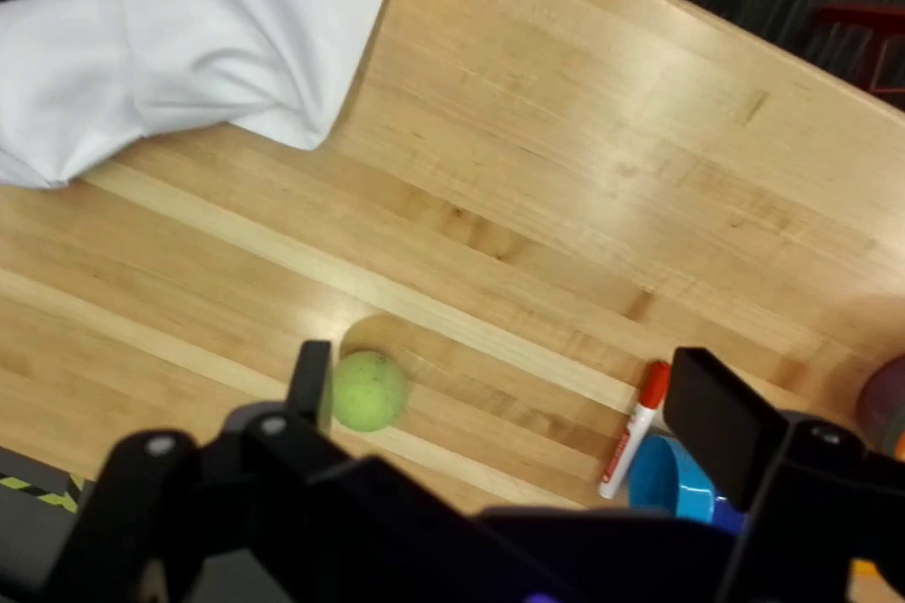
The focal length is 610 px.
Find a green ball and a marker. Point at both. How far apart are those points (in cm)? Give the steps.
Green ball: pixel (369, 391), depth ≈ 47.0 cm
Marker: pixel (632, 439), depth ≈ 52.5 cm
Offset in the image plane ≈ 22.8 cm
Depth offset = 52.5 − 47.0 = 5.5 cm
Total distance = √(offset in the image plane² + depth offset²) = √(22.8² + 5.5²) = 23.5 cm
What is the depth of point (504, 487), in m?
0.574
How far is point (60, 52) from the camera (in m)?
0.412
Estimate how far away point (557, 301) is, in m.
0.489
